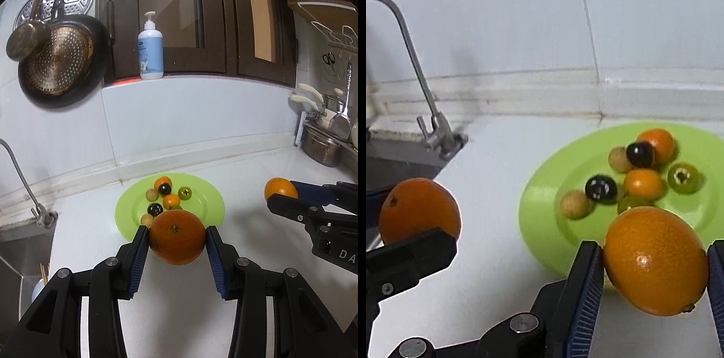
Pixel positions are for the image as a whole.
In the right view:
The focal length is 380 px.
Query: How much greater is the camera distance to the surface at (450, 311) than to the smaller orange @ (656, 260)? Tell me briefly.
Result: Something like 20.6 centimeters.
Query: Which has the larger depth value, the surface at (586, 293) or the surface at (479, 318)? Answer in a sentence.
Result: My answer is the surface at (479, 318).
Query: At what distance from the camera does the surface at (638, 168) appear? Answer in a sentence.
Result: That's 34.5 centimeters.
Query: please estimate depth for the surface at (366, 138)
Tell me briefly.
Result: Around 69.2 centimeters.
